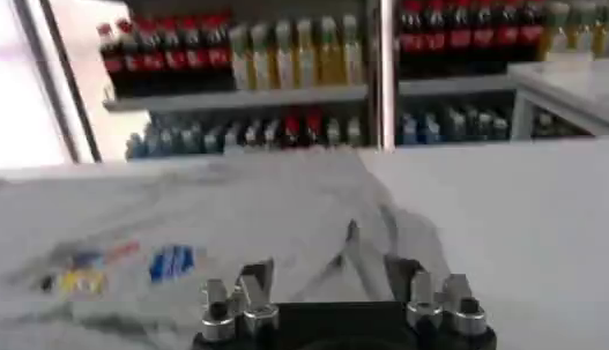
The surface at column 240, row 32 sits 1.23 m from the camera.
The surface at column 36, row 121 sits 2.09 m from the camera.
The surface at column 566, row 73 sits 0.86 m from the camera.
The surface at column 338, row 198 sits 0.40 m from the camera.
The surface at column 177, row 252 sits 0.34 m from the camera.
